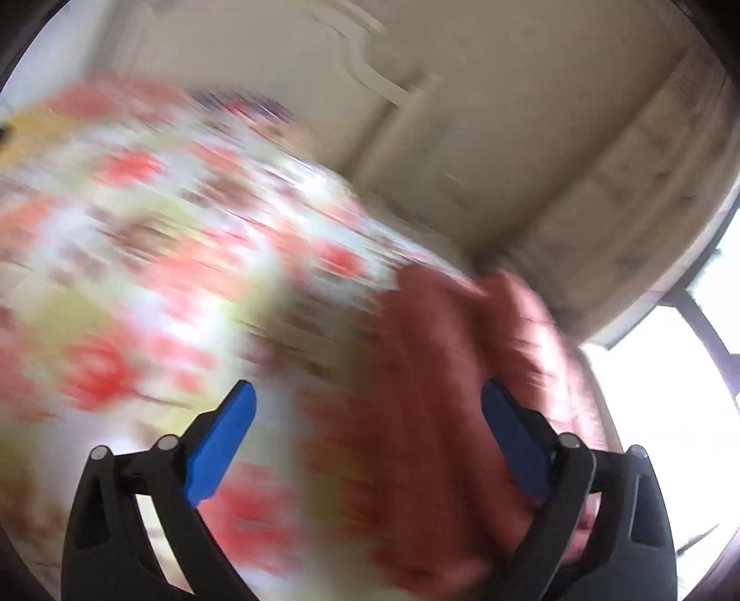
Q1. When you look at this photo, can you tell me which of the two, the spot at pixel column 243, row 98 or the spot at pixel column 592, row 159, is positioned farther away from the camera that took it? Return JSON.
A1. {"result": "spot at pixel column 592, row 159"}

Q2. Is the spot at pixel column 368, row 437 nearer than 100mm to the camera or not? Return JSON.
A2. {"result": false}

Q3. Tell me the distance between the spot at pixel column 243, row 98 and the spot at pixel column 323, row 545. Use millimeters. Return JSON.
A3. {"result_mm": 1048}

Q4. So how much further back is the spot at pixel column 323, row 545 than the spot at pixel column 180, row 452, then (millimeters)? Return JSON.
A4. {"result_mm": 71}

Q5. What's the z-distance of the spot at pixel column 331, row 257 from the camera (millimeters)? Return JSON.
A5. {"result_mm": 346}

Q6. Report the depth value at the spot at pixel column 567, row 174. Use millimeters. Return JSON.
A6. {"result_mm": 972}

